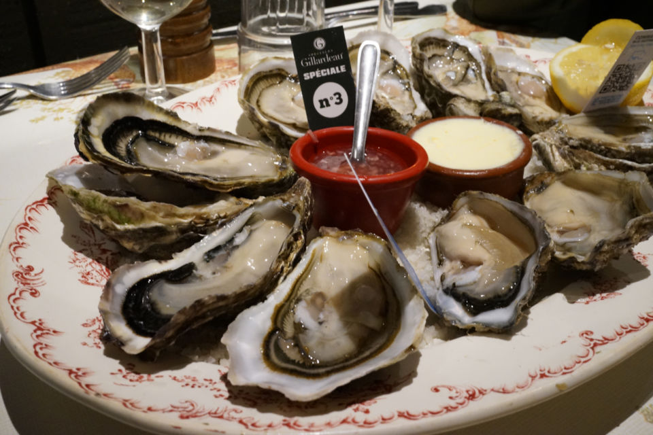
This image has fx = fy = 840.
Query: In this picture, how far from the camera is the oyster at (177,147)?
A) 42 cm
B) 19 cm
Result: A
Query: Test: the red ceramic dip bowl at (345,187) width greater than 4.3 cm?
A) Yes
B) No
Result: A
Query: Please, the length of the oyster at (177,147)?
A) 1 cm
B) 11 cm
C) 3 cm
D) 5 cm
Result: B
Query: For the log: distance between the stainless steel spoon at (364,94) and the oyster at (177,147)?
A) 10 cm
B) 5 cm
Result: A
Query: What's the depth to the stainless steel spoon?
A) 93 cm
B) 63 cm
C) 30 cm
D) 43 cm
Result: D
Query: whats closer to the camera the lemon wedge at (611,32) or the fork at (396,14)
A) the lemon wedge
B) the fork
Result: A
